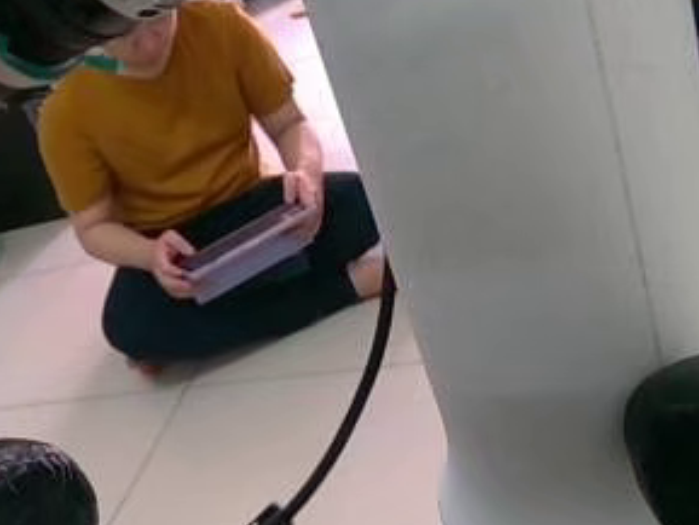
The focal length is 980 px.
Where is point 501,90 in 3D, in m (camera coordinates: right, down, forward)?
(0.014, -0.015, 0.092)

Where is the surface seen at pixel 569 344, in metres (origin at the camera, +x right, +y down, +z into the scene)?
(0.023, 0.009, 0.105)

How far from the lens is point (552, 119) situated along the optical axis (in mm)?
93

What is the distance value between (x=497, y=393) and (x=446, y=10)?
4.5 centimetres

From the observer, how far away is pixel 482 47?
91 millimetres

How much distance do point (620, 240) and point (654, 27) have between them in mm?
20

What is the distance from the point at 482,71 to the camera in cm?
9.2

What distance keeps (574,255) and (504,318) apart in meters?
0.011

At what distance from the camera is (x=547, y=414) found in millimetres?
113

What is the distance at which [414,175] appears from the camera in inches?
3.97

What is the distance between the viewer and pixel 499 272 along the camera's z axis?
0.103 metres

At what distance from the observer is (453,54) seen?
0.092 metres

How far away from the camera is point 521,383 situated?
0.111 meters

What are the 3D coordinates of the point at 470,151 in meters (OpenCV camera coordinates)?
(0.011, -0.010, 0.096)

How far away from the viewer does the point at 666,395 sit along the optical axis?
99 millimetres
